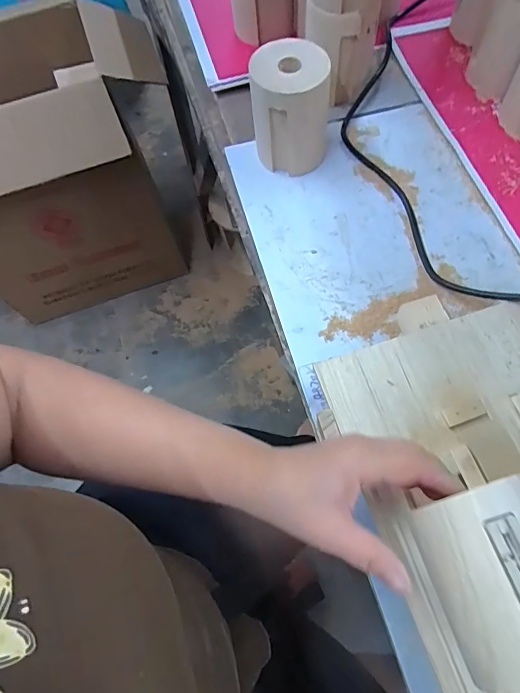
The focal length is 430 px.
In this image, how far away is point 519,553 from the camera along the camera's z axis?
0.218 meters

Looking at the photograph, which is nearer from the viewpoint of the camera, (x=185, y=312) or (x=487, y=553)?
(x=487, y=553)

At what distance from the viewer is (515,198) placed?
1.562 ft

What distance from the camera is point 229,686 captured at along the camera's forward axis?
0.867 feet

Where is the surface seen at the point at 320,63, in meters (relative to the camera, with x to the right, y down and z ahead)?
(0.060, -0.269, 0.432)

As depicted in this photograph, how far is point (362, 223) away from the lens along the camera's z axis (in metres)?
0.477

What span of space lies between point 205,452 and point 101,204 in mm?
885

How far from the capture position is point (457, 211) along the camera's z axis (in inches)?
18.72

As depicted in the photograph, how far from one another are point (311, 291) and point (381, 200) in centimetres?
14.5

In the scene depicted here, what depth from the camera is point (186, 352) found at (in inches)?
47.34

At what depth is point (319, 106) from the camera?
0.451 metres

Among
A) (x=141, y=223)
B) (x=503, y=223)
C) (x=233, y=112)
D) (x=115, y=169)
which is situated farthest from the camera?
(x=141, y=223)

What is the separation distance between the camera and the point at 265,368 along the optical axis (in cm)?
114.7

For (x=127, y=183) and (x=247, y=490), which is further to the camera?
(x=127, y=183)

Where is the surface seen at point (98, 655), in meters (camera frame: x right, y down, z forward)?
(-0.063, 0.123, 0.169)

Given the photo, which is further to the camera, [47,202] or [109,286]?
[109,286]

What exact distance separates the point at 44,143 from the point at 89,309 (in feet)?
1.794

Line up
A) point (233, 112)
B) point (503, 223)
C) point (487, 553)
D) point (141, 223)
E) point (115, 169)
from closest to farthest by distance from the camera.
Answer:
point (487, 553) < point (503, 223) < point (233, 112) < point (115, 169) < point (141, 223)

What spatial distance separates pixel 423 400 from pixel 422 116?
0.388 meters

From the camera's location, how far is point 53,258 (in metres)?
1.108

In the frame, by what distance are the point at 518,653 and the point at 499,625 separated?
1.4 centimetres

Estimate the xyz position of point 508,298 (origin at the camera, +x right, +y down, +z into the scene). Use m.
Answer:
(0.227, -0.043, 0.385)

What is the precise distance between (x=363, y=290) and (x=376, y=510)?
8.61 inches
